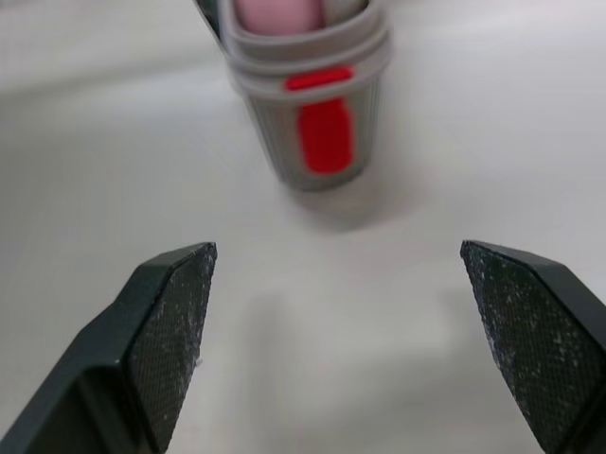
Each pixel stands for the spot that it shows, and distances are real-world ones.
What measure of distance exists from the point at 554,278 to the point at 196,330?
7.6cm

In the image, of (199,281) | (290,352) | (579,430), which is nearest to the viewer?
(579,430)

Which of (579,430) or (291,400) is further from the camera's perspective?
(291,400)

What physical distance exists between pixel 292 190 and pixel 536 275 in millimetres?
117

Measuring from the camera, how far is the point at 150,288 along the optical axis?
6.8cm

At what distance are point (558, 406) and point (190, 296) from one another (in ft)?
0.242

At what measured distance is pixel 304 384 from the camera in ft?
0.386

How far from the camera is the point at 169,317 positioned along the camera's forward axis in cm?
6.9

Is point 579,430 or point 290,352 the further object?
point 290,352

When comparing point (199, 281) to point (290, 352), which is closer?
point (199, 281)

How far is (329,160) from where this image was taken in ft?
0.461

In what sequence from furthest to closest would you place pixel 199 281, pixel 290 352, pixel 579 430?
pixel 290 352 > pixel 199 281 > pixel 579 430

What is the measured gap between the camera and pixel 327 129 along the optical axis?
13.0cm

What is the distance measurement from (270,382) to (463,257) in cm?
7.0

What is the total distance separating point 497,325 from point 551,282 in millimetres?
20

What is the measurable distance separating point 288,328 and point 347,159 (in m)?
0.067

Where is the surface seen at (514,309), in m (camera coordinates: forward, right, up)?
(0.077, 0.044, -0.017)

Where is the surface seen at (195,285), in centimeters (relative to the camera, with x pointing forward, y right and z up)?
(8.7, -2.6, -1.3)

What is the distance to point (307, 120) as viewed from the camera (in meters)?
0.126

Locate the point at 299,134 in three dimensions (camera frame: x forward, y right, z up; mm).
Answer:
(134, -2, 34)

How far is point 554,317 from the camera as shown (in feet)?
0.214

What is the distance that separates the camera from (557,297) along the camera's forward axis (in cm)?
6.5

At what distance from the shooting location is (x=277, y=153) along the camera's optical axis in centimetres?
15.2
